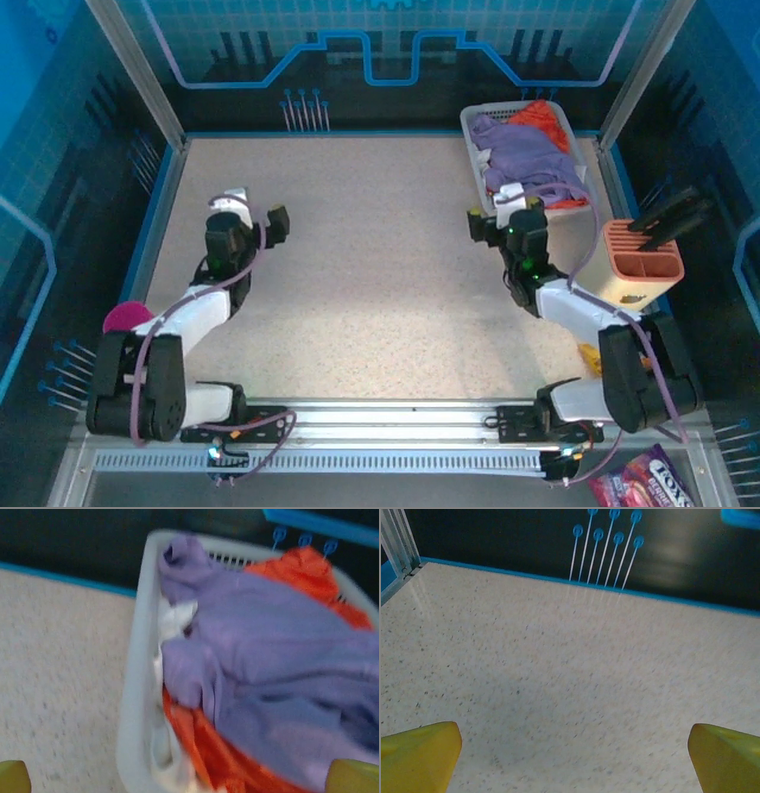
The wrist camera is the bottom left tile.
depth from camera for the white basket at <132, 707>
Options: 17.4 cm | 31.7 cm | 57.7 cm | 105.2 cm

17.4 cm

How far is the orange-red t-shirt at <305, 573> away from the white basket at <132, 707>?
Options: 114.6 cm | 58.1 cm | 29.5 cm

29.5 cm

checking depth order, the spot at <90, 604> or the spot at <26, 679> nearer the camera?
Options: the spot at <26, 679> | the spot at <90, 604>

the spot at <26, 679>

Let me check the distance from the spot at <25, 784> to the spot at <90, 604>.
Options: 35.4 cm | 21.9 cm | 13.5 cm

35.4 cm

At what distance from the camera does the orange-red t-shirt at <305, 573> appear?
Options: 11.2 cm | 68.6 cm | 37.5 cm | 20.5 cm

37.5 cm

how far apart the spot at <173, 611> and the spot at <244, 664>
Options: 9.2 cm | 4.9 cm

9.2 cm

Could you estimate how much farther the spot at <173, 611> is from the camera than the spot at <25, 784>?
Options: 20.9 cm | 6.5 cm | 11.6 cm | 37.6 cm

20.9 cm

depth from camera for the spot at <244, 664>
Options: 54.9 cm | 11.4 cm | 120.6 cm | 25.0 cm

25.0 cm

